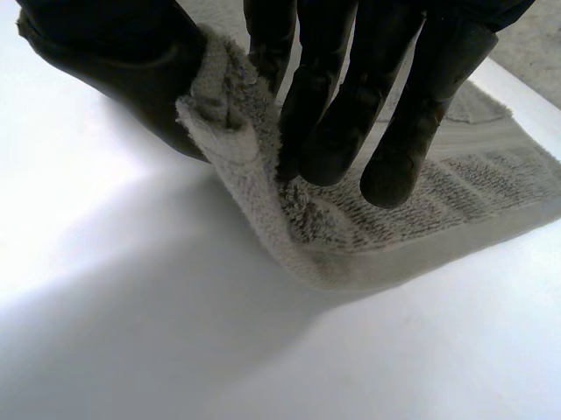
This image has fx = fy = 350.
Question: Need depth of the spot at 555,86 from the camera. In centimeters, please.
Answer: The spot at 555,86 sits about 51.1 cm away.

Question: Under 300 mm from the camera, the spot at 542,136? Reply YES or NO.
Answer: NO

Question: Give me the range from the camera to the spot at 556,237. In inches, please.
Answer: The spot at 556,237 sits about 11.3 in away.

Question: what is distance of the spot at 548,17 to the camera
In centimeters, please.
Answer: It's 49.1 cm away.

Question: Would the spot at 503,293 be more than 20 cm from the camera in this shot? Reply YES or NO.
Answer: YES

